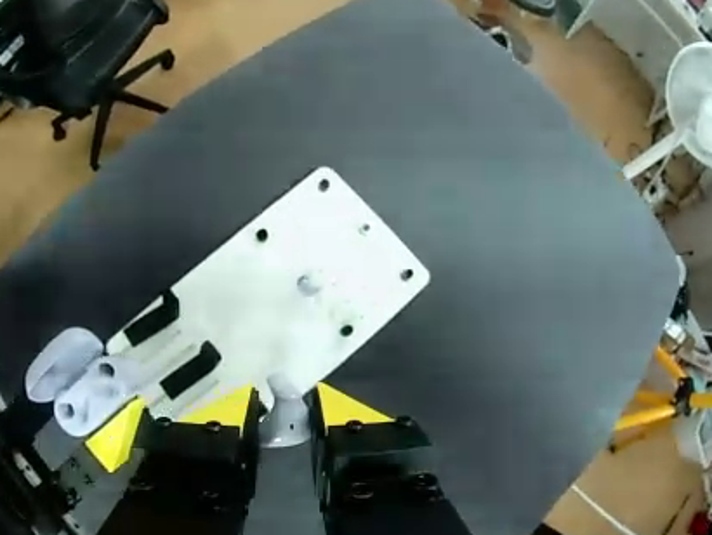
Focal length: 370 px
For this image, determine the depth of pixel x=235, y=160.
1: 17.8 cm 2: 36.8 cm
2
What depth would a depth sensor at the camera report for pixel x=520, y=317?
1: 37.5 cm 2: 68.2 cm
1
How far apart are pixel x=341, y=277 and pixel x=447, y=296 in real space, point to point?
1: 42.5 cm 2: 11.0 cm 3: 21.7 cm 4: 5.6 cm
2
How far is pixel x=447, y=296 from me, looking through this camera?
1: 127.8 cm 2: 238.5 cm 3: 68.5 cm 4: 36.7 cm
4
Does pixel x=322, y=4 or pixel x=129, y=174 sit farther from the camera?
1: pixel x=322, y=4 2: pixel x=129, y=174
1
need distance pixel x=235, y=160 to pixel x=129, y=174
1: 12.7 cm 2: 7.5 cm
1
